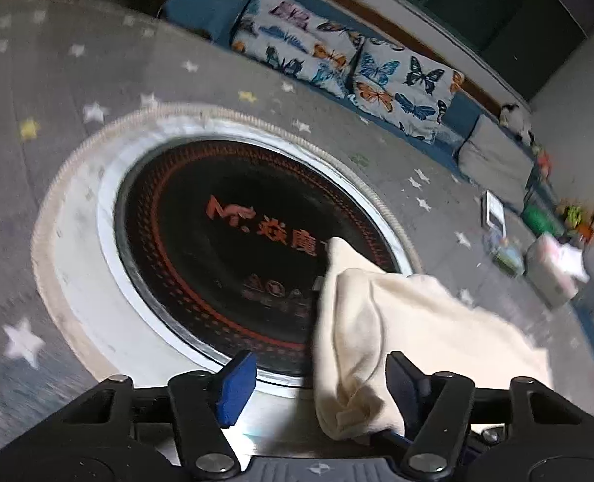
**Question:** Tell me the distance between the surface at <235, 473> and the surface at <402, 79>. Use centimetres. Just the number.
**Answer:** 202.4

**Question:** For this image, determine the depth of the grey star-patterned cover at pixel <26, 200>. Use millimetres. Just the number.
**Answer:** 174

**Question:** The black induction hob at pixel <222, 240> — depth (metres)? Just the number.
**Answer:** 0.239

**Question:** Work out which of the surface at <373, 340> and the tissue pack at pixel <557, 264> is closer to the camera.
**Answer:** surface at <373, 340>

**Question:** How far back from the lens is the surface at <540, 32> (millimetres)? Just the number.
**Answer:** 2207

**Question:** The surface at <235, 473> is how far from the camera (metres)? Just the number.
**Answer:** 0.056

